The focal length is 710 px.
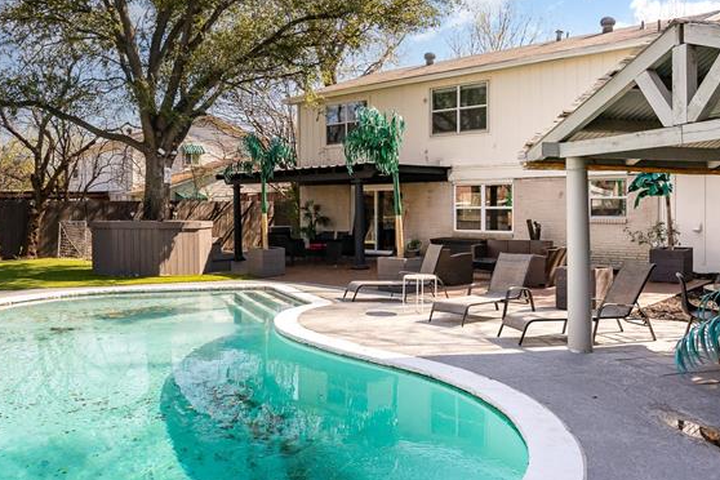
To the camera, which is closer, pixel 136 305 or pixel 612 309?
pixel 612 309

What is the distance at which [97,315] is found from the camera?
13155mm

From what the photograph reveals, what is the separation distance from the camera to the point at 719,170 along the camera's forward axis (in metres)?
10.5

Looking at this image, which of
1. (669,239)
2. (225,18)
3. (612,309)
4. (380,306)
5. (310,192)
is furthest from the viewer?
(310,192)

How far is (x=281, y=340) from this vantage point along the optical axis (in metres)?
10.6

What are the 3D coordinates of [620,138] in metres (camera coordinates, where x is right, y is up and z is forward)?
(2.75, 1.08, 7.78)

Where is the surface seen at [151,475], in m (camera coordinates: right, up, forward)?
(-1.65, -1.86, 5.50)

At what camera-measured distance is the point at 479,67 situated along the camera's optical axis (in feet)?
64.5

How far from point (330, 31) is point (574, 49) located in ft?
20.9

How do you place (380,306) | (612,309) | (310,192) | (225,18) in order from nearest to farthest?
(612,309) → (380,306) → (225,18) → (310,192)

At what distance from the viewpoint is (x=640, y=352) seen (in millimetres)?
8808

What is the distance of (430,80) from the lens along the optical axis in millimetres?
21077

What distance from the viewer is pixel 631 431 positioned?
18.9 ft

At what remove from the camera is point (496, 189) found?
65.9 ft

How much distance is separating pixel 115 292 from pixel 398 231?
272 inches

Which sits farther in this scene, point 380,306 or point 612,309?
point 380,306

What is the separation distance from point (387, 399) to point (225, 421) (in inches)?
68.3

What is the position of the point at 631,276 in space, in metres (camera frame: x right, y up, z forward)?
(3.61, -0.50, 9.75)

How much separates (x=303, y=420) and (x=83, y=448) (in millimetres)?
2070

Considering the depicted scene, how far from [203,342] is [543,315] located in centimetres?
500

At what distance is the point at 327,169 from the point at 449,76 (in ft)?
15.1

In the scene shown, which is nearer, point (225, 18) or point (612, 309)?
point (612, 309)

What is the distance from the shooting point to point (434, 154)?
69.5 ft
